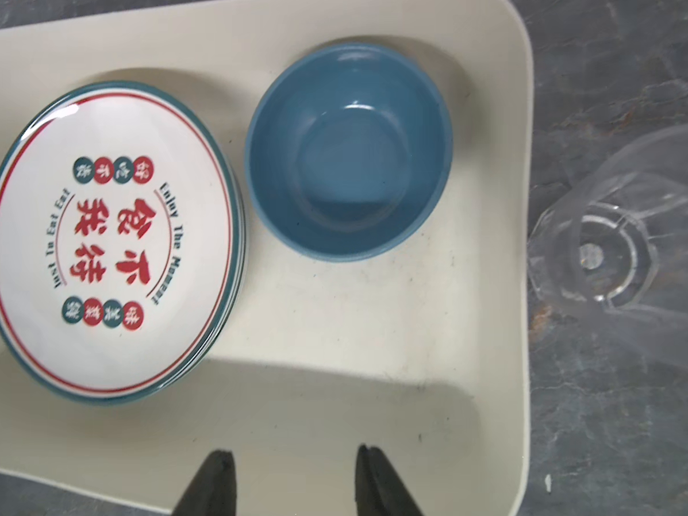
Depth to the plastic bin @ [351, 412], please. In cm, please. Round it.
25 cm
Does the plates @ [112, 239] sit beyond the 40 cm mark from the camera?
No
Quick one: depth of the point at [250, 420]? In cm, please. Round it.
26 cm
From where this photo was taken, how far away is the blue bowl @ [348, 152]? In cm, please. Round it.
25 cm
